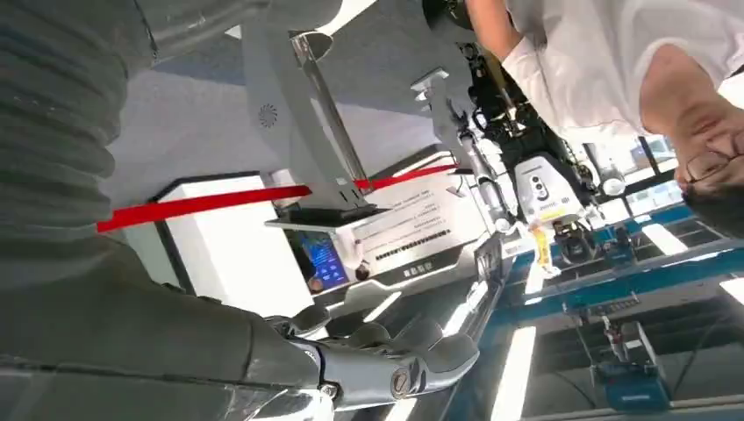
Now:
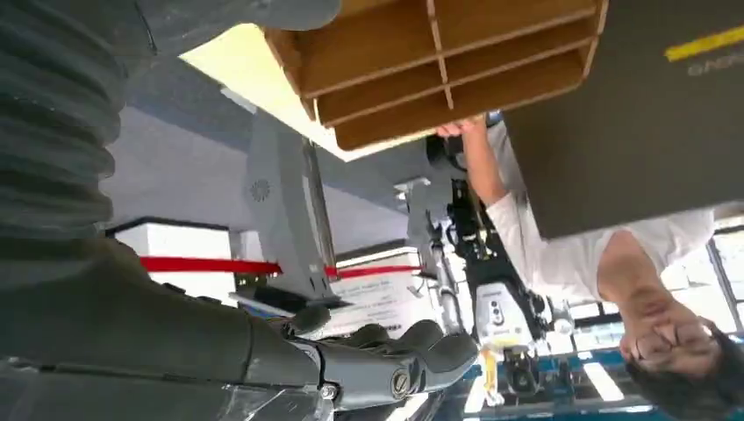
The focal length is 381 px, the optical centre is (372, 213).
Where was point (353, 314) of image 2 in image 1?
[401, 228]
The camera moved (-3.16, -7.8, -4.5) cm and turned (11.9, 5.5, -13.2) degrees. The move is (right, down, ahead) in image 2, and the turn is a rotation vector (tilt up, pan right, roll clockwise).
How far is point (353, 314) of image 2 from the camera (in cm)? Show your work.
Match in image 1: (401, 228)
Lens distortion: small
Corrected for the turn = (401, 228) rotated by (-11.9, -5.5, 13.2) degrees = (351, 311)
Parallax in y = 311 - 314 = -3 px, too small to triangulate
Depth by eye ≈ 769.6 cm
